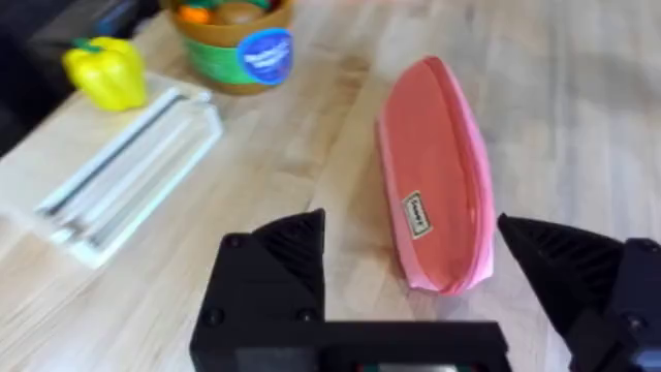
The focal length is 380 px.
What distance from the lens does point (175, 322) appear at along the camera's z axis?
0.31m

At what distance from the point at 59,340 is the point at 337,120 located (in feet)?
1.07

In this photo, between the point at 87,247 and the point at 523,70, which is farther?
the point at 523,70

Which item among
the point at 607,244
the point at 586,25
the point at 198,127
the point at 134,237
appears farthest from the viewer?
the point at 586,25

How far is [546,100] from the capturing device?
1.479 feet

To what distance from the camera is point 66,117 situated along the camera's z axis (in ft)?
1.16

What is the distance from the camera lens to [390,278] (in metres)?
0.33

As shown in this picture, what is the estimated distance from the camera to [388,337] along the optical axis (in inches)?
3.71

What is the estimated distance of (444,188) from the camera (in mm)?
301

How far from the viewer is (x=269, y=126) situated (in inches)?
16.61

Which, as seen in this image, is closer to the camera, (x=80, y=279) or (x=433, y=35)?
(x=80, y=279)

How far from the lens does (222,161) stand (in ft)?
1.29

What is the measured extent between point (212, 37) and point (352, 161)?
18.9cm

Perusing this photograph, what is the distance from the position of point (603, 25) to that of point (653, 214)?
31.8cm

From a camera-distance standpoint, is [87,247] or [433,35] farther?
[433,35]

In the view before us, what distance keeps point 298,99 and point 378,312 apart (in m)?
0.26

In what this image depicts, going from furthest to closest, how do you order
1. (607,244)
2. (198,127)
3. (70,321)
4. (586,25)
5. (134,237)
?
1. (586,25)
2. (198,127)
3. (134,237)
4. (70,321)
5. (607,244)

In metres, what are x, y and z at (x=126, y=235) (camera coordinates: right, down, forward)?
(-0.186, 0.042, 0.349)

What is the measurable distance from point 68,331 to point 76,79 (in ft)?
0.69

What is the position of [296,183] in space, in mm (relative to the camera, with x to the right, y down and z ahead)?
(-31, -7, 381)

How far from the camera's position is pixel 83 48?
0.33 metres

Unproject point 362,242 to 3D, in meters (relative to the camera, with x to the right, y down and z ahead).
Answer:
(0.032, 0.048, 0.347)

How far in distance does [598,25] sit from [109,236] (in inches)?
26.60
